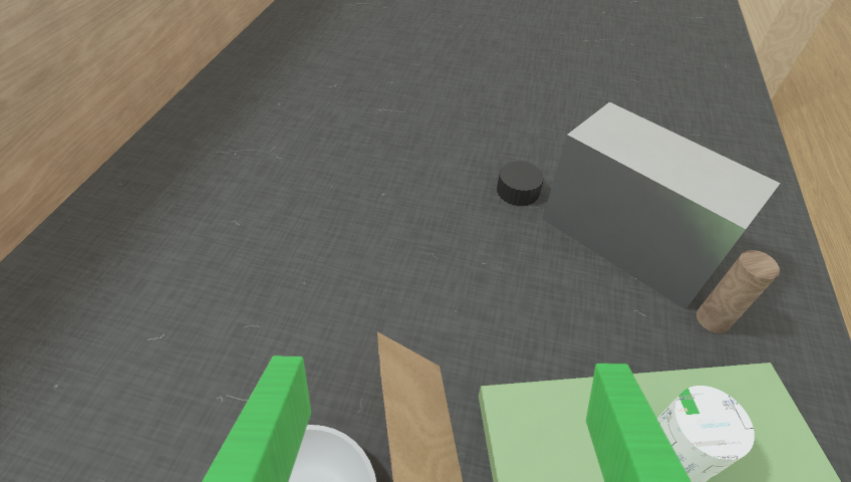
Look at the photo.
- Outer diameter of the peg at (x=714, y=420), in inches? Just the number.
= 1.7
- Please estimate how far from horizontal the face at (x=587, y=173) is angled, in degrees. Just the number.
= 90
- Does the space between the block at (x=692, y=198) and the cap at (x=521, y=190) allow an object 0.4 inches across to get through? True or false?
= True
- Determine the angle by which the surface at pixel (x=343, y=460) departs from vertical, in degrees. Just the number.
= 46
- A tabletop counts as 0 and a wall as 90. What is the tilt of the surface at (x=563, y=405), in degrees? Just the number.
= 0
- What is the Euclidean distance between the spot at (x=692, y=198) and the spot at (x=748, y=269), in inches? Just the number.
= 2.4
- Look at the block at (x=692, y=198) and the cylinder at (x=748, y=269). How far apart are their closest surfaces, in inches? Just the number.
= 0.3
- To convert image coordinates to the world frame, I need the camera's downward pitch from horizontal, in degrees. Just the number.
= 49
